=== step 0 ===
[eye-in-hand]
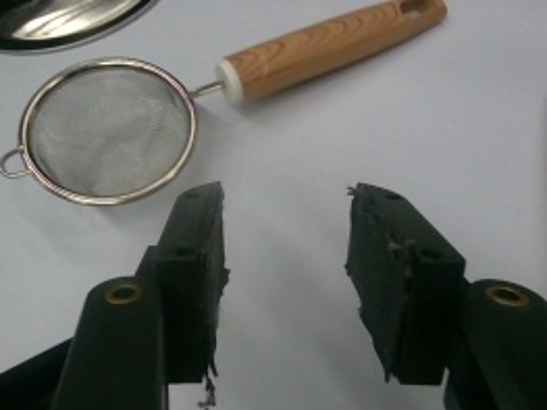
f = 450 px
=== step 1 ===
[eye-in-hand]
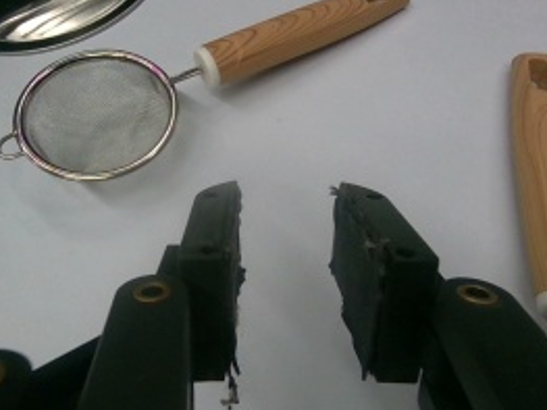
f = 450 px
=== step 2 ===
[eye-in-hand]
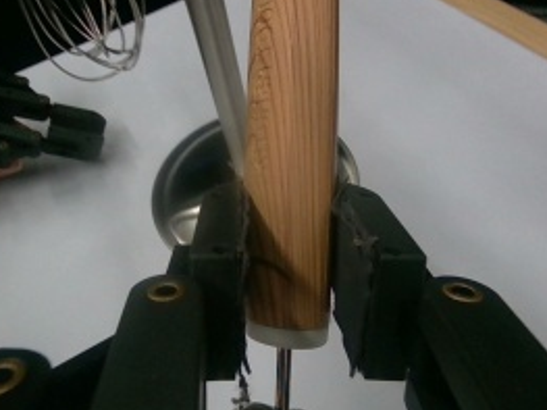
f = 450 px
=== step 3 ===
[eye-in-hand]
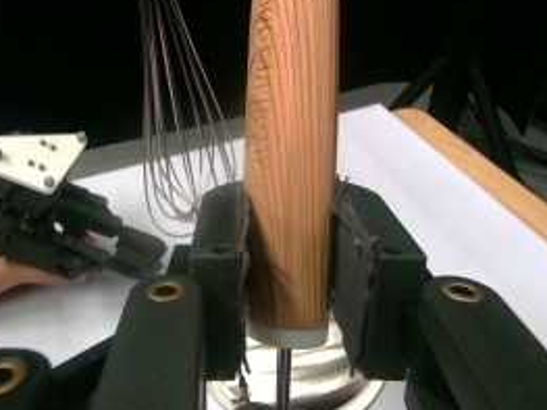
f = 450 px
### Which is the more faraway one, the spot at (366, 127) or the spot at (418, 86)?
the spot at (418, 86)

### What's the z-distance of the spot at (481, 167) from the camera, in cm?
52.4 centimetres

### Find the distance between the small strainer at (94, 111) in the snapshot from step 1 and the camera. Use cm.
22.4 centimetres

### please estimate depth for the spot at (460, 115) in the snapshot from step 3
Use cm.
158.3 centimetres

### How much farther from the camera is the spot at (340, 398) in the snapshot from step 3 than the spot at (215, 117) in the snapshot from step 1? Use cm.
9.1 centimetres

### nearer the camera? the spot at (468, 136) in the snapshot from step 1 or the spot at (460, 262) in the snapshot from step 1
the spot at (460, 262) in the snapshot from step 1

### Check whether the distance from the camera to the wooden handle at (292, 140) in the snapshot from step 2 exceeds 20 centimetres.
no

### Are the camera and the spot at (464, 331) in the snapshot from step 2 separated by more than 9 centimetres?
no

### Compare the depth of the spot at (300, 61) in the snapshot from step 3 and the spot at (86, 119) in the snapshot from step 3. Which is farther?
the spot at (86, 119) in the snapshot from step 3

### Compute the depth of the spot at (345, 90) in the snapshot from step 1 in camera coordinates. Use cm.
22.2 centimetres

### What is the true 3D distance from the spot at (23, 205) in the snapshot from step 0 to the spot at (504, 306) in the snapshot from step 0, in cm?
18.8 centimetres

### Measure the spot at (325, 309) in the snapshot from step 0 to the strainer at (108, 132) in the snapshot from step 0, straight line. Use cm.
12.2 centimetres

